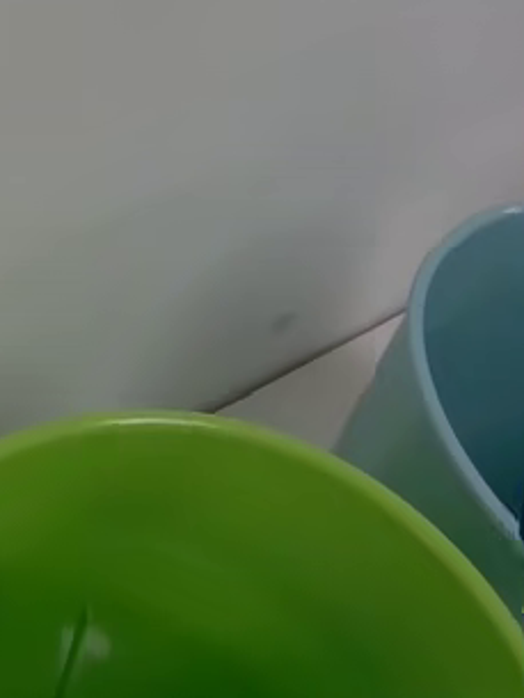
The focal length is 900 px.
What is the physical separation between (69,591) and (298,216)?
0.675 ft

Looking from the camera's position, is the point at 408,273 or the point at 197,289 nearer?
the point at 197,289

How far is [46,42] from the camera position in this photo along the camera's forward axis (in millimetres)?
242

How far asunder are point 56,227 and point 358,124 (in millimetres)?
149

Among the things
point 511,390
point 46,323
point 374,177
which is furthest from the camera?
point 374,177

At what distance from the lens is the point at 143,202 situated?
32.5cm

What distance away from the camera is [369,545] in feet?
0.769

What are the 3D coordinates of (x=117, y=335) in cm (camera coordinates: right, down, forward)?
(-6.2, -0.6, 38.1)

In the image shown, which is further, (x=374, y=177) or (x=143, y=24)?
(x=374, y=177)

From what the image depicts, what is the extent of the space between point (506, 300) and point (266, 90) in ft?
0.393

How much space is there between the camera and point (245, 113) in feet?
1.071

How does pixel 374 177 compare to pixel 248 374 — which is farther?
pixel 248 374

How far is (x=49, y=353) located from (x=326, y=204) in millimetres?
147

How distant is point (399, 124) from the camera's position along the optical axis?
16.11 inches

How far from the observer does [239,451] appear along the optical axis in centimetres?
22.7

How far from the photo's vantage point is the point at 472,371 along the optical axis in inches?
14.70

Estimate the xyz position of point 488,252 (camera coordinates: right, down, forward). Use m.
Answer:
(0.078, -0.034, 0.316)

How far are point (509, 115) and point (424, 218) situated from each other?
0.230 ft

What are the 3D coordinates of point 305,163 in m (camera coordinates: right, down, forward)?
(0.018, -0.079, 0.378)

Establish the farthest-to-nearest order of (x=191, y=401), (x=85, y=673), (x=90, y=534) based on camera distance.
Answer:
(x=191, y=401)
(x=85, y=673)
(x=90, y=534)

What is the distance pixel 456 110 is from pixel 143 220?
184 millimetres

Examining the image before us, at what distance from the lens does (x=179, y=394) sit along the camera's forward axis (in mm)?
460

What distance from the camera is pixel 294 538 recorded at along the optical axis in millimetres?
246
